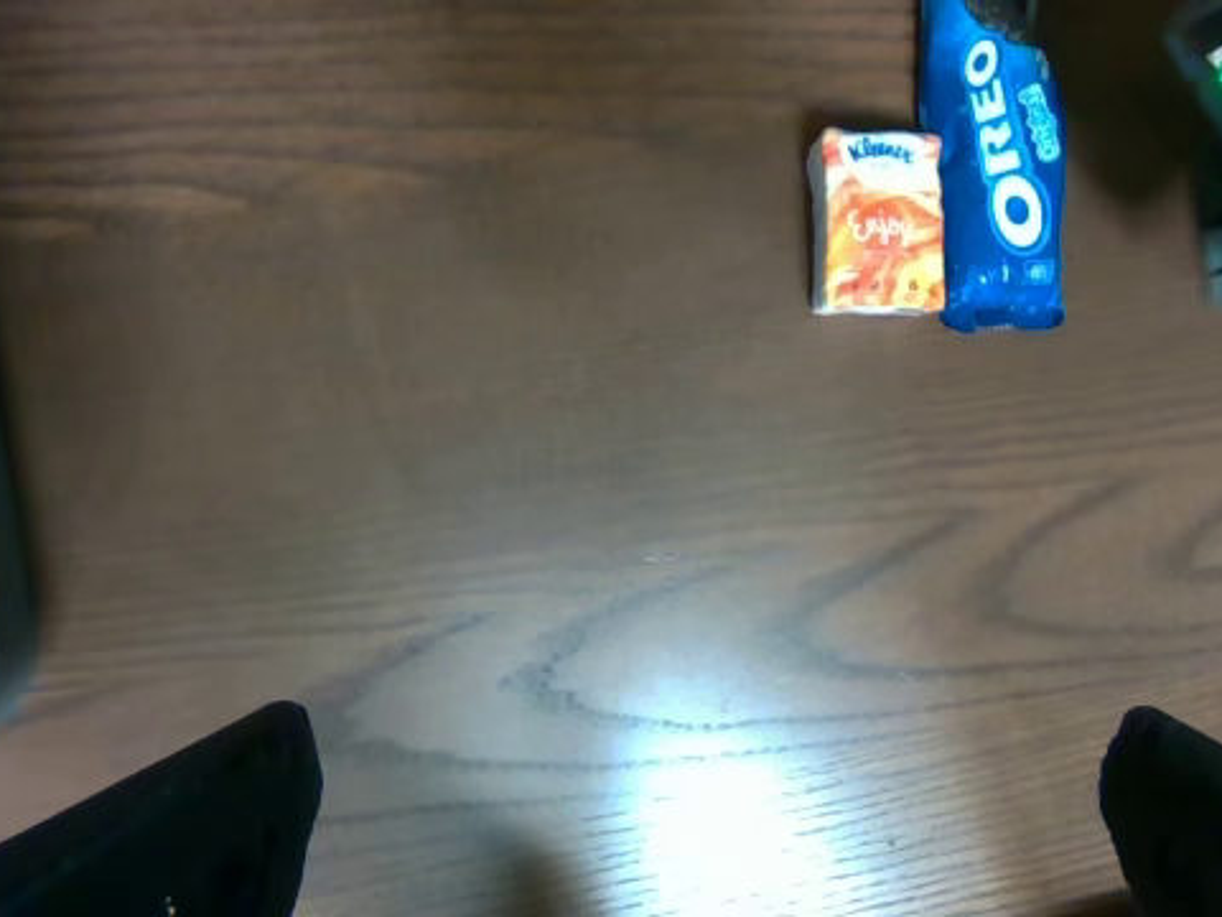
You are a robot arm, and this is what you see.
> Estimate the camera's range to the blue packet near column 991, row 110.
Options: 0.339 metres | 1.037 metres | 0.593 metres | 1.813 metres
0.339 metres
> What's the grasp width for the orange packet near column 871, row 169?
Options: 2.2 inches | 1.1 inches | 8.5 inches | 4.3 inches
2.2 inches
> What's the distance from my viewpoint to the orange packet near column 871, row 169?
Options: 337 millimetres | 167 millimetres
337 millimetres
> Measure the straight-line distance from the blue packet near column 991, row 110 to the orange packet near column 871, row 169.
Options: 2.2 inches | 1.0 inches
2.2 inches
